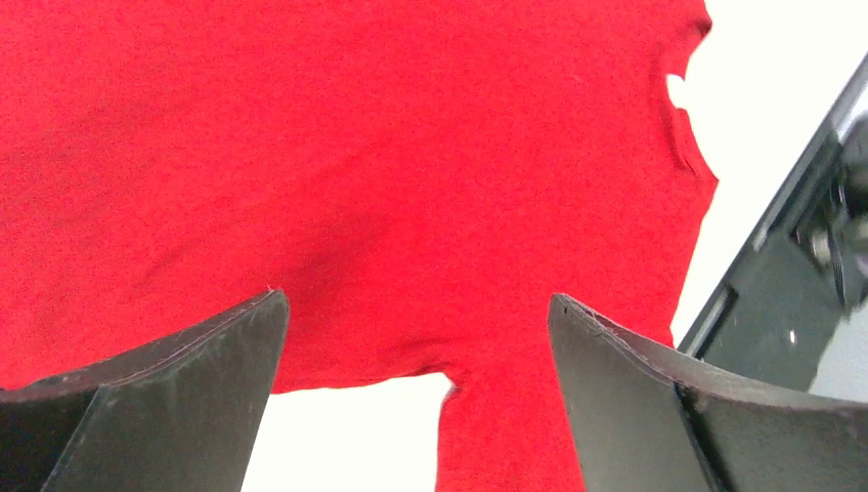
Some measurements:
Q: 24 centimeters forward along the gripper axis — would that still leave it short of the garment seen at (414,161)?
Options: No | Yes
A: No
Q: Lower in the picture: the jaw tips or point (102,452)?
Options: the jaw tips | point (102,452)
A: point (102,452)
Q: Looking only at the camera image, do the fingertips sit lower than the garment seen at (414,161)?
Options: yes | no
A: yes
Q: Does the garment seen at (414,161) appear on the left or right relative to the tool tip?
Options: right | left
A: left
